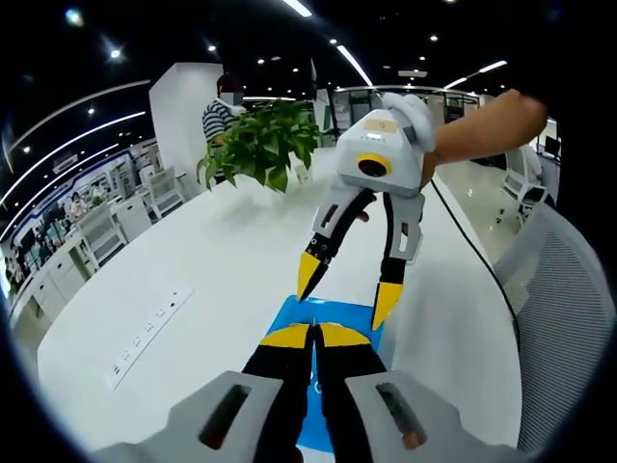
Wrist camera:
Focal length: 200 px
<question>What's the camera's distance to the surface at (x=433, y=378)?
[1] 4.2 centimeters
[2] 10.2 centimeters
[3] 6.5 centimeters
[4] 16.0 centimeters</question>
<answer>4</answer>
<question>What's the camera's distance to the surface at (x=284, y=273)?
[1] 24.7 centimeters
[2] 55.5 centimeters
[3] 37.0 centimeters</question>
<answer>3</answer>
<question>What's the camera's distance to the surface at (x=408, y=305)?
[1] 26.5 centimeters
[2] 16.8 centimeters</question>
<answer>1</answer>
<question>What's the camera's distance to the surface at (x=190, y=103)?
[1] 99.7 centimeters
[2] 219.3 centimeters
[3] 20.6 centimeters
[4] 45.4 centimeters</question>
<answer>2</answer>
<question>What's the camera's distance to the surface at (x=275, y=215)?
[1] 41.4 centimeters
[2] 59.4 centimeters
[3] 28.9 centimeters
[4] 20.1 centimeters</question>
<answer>2</answer>
